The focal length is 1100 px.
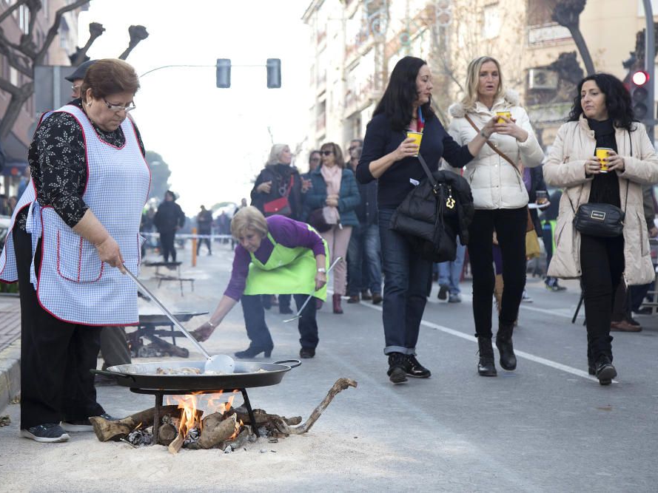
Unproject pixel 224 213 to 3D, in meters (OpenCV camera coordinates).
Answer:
(-6.00, -1.92, 63.19)

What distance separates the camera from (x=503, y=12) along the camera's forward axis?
40.7 m

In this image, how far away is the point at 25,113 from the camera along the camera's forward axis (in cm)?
4600

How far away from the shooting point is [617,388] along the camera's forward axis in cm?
680

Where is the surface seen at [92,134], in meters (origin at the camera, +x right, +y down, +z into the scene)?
(-1.07, -0.51, 5.00)

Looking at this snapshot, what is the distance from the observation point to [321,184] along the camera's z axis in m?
13.8

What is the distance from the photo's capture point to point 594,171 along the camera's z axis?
685 cm

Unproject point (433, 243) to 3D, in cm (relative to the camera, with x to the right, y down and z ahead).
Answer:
(65, -2, 680)

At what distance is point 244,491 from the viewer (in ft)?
13.3

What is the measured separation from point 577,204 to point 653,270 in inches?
25.1

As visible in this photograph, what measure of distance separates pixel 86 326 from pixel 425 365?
10.9 ft

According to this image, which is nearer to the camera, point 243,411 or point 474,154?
point 243,411

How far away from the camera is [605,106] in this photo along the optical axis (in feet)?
23.3

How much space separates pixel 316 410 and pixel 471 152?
8.27 ft

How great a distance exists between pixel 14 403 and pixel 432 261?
267cm

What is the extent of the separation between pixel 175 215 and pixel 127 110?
2511 cm

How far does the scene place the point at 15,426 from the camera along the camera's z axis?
18.3ft

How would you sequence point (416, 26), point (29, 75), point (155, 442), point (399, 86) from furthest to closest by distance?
point (416, 26) > point (29, 75) > point (399, 86) > point (155, 442)

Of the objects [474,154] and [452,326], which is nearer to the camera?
[474,154]

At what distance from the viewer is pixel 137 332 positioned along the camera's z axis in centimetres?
823

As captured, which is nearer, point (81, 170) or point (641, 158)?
point (81, 170)

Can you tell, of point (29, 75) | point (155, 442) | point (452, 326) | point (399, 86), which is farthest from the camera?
point (29, 75)

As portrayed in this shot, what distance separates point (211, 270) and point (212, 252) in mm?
20378
